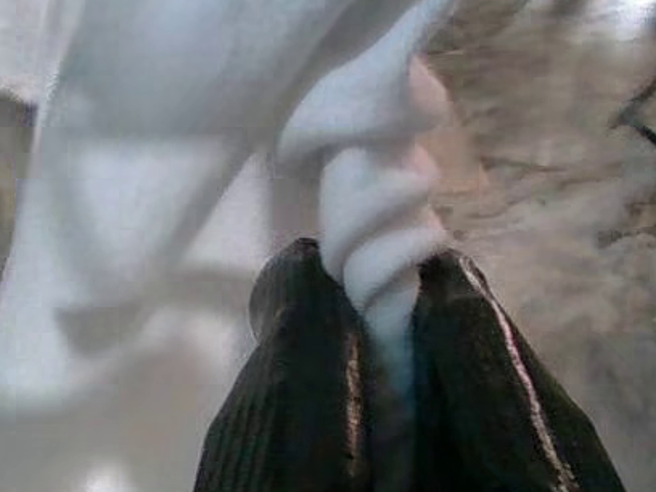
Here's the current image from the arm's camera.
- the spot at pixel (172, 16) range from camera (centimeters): 8.2
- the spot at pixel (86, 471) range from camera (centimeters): 16.3
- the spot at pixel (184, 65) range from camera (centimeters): 8.4
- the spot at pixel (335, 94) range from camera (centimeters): 7.7
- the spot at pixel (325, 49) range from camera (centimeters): 7.8
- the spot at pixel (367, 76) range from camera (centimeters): 7.5
